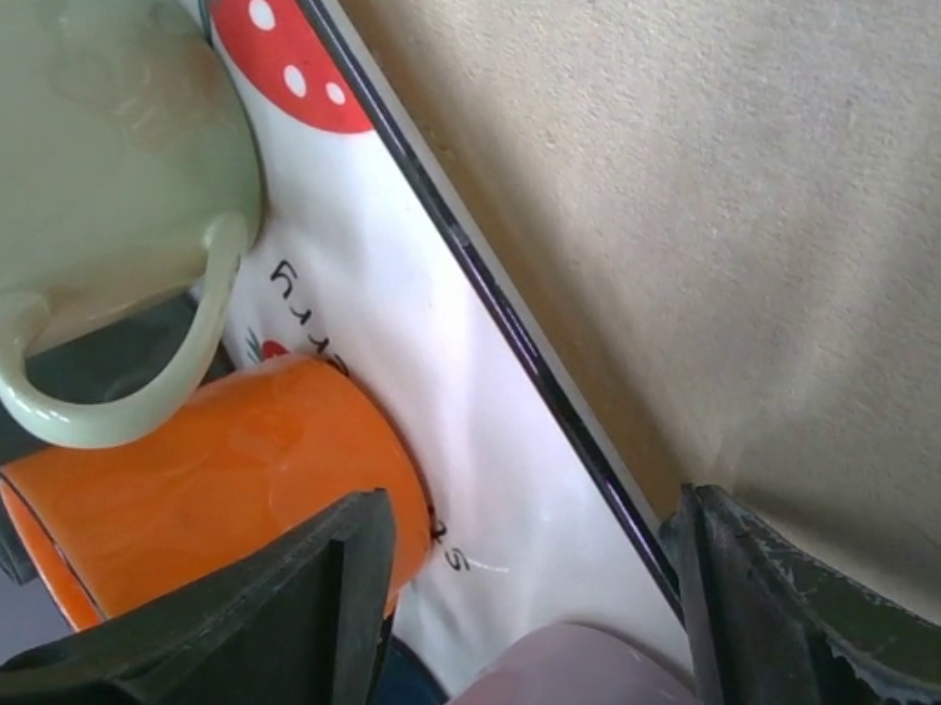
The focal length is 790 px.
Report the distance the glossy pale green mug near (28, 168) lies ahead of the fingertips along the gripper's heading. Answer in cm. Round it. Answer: about 6 cm
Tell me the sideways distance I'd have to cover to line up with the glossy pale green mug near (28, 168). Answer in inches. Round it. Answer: left 4 in
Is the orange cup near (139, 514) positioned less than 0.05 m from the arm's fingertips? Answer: no
